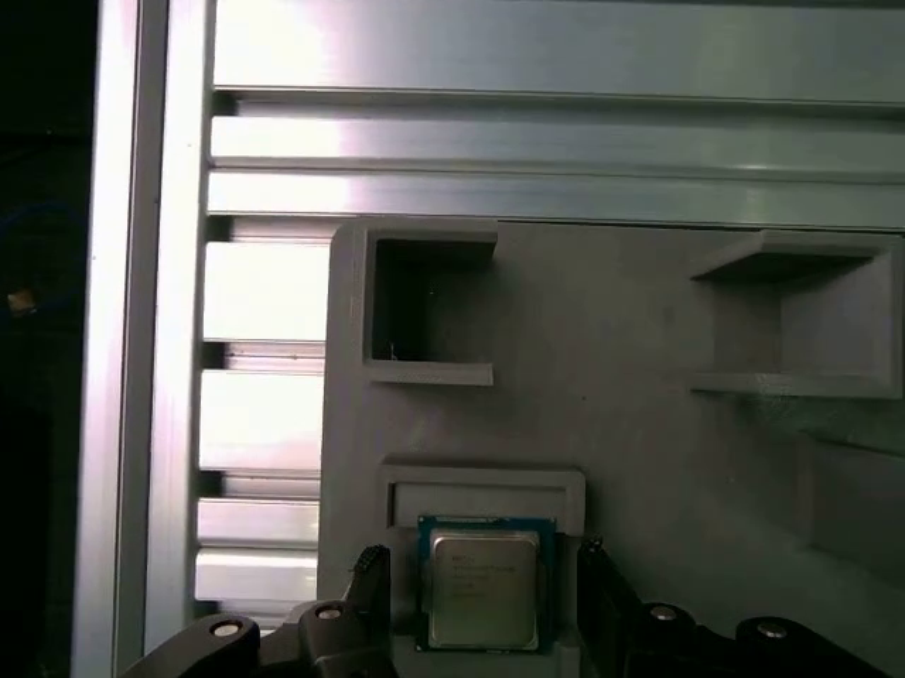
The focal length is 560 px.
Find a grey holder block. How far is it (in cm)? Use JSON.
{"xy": [806, 302], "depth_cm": 15.1}
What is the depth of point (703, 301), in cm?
16.7
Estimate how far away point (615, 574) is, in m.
0.131
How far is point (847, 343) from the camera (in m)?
0.137
